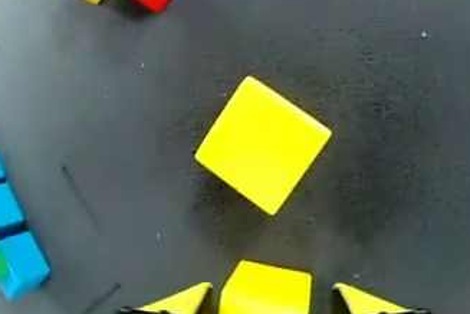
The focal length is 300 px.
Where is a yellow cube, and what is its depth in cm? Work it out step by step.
Position in the image: (263, 141)
Edge pixels: (231, 185), (291, 102)
Size in pixels = sqrt((291 - 231)^2 + (185 - 102)^2) = 102 px
Real size: about 2.9 cm
Depth = focal length * real size / size in pixels = 300 * 2.9 / 102 = 8.5 cm
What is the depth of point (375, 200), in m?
0.112
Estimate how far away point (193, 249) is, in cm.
12.6
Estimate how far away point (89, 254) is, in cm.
13.8
